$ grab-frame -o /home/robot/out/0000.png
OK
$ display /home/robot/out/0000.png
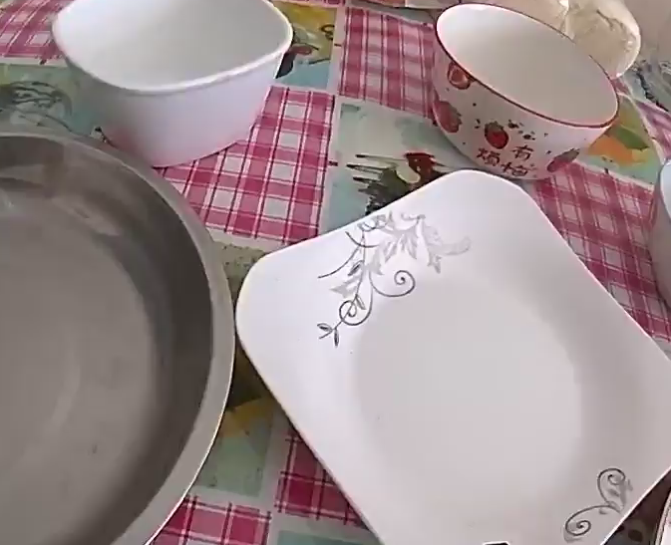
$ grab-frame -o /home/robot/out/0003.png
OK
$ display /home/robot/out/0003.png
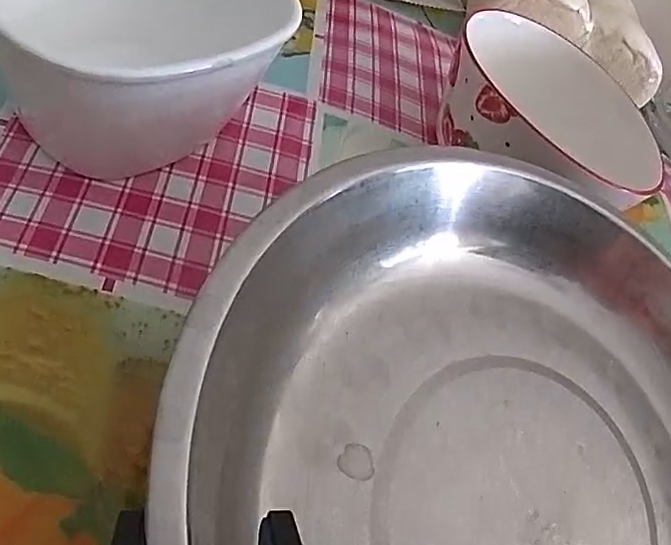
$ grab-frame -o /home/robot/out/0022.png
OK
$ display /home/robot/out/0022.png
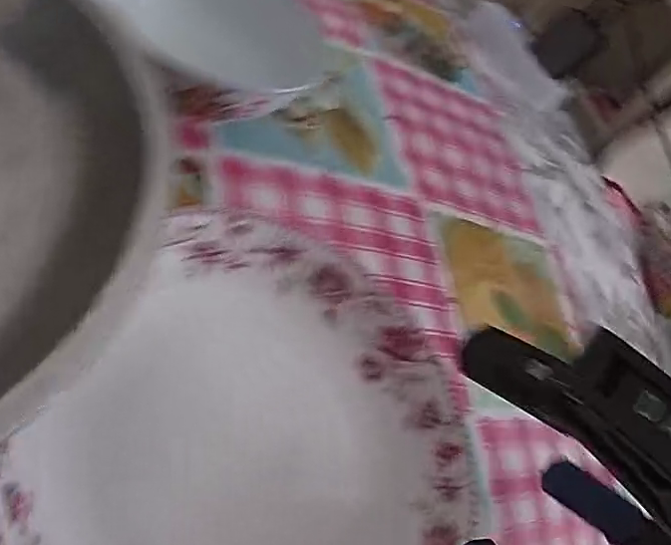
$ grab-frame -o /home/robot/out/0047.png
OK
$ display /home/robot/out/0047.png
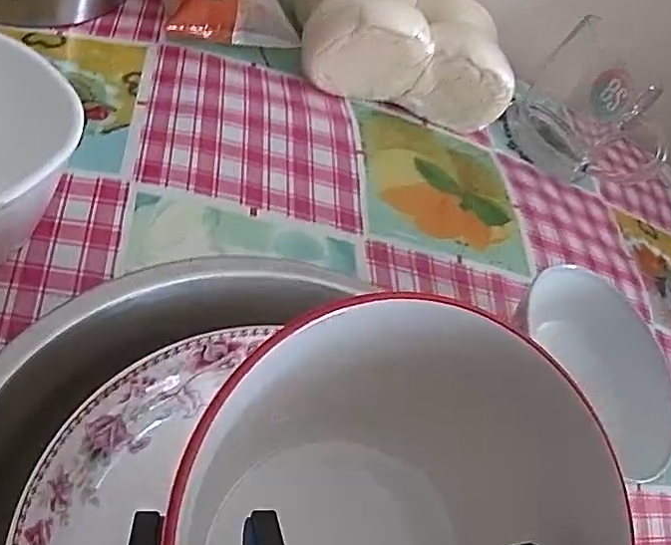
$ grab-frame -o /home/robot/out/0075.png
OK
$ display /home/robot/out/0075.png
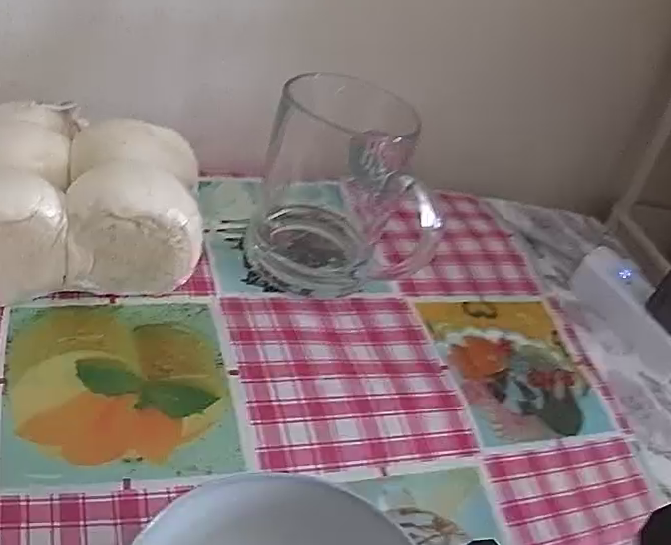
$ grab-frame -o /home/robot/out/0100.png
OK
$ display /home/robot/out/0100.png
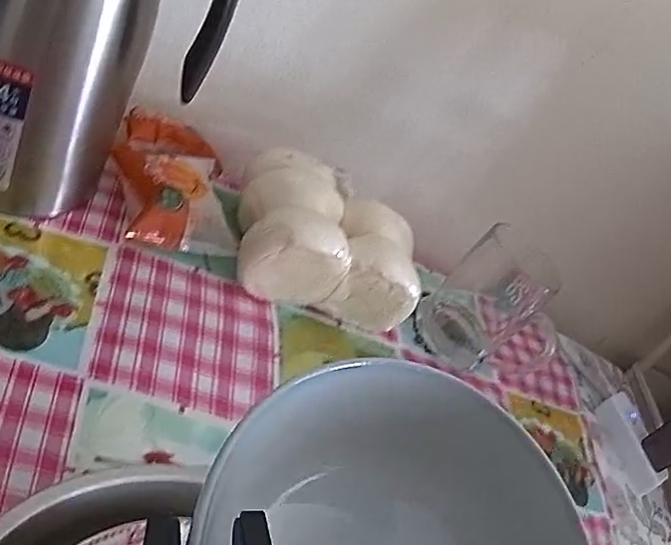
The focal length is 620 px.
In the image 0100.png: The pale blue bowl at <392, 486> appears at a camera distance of 16.4 centimeters.
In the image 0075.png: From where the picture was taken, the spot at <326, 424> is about 30.1 centimeters away.
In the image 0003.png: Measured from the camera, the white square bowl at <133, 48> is 25.9 centimeters away.
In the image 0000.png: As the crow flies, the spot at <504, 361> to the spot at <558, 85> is 19.5 centimeters.
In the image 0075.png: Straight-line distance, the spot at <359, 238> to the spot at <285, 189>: 5.2 centimeters.
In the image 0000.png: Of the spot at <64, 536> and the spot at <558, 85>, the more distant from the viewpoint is the spot at <558, 85>.
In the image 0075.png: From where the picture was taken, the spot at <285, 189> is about 34.5 centimeters away.
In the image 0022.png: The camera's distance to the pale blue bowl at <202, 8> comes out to 28.4 centimeters.
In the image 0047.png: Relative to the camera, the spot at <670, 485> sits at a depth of 34.2 centimeters.
